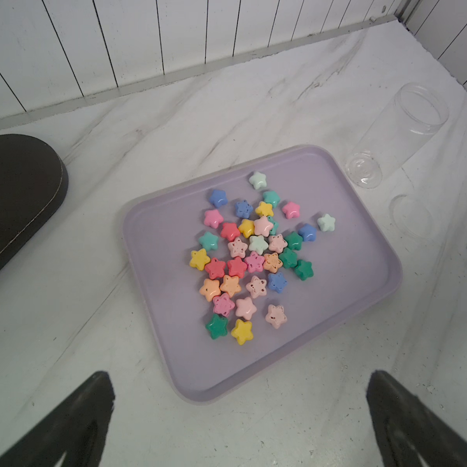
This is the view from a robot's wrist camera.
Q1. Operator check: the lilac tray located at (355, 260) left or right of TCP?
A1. right

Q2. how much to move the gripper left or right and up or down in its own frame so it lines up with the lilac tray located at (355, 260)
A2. right: 15.5 centimeters, down: 9.2 centimeters

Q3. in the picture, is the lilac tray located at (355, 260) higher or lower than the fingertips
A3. higher

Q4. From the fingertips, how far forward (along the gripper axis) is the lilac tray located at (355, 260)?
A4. 22.5 centimeters

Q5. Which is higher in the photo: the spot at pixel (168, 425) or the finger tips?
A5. the finger tips

